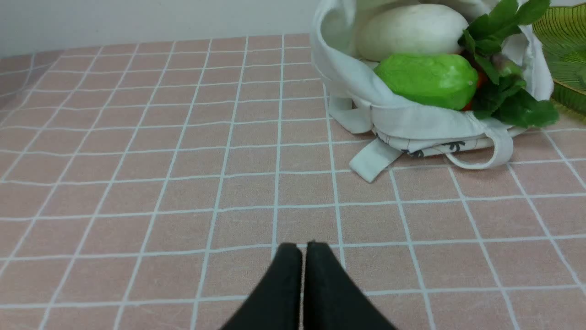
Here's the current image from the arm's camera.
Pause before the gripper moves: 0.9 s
how far away is the point seen at (481, 78) from the camera in this shot
(Unit: cm) A rough figure will do.
Answer: approx. 33cm
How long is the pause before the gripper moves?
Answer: 0.9 s
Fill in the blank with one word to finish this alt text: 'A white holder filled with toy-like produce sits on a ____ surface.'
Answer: tiled
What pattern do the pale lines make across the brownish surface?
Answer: a grid of tiles
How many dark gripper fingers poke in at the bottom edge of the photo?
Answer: two
